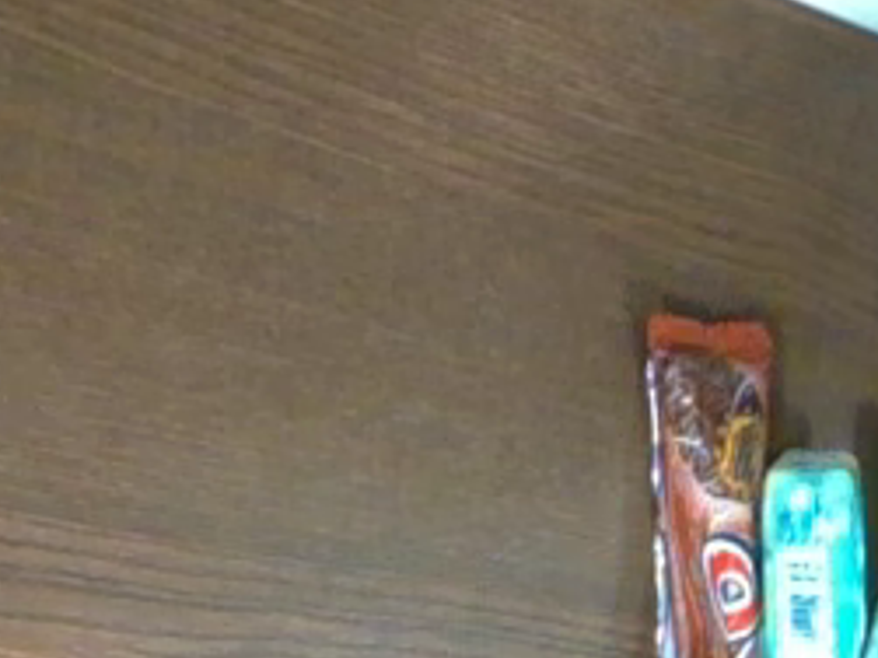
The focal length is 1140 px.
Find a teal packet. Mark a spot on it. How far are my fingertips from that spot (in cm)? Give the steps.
Where the fingertips would meet: at (440, 581), depth ≈ 9.5 cm
Teal packet: at (809, 519), depth ≈ 38.6 cm
Forward = object depth − fingertip depth = 38.6 − 9.5 = 29.1 cm
Right of the fingertips ≈ 12.3 cm
Down from the fingertips ≈ 8.2 cm
Straight-line distance = √(forward² + right² + down²) = √(29.1² + 12.3² + 8.2²) = 32.6 cm
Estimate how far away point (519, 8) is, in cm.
41.3
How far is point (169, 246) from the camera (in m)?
0.368
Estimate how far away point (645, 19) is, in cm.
42.7
